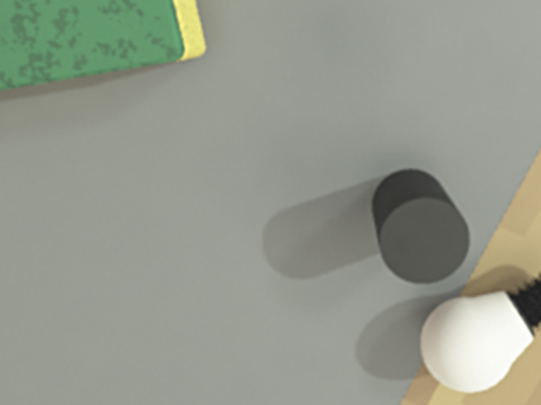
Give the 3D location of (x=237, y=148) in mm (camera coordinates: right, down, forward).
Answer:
(-9, -17, 187)

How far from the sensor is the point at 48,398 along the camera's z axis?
0.218 metres

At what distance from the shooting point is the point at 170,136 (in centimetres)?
18.8

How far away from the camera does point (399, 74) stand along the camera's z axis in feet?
0.574

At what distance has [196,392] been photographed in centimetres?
21.2

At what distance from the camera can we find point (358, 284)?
19.5 centimetres

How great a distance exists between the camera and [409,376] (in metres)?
0.203

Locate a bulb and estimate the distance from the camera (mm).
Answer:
[490,330], 168 mm

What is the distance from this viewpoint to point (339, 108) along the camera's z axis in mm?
180

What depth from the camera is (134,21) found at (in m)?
0.150

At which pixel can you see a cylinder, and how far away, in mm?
(418, 227), 152 mm
